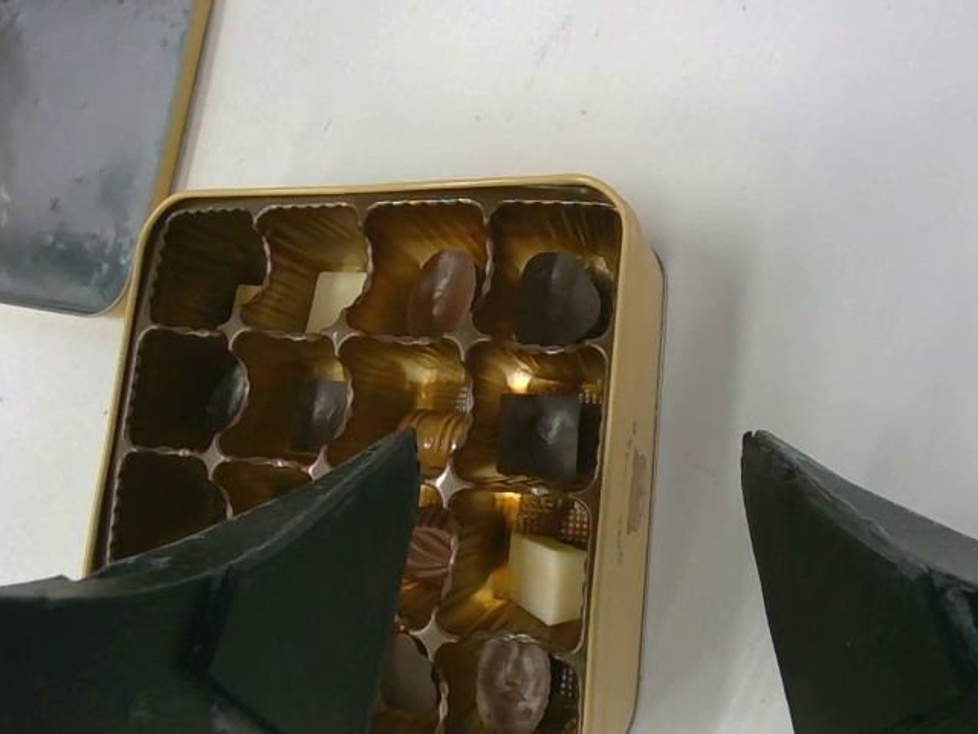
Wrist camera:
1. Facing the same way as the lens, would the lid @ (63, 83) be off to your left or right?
Left
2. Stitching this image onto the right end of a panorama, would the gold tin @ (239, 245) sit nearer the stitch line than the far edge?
Yes
